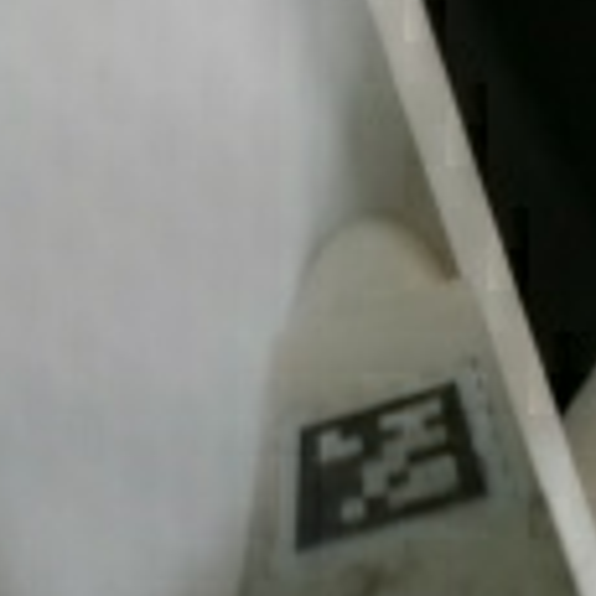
Could you estimate how far the surface at (x=126, y=183) is from the camera? A rough figure will do. Answer: 6 inches
Camera distance of the surface at (x=526, y=28)? A rough figure will do. Answer: 5 inches
how far away is the surface at (x=220, y=246) from the surface at (x=85, y=323)
A rough figure will do. Answer: 1 inch
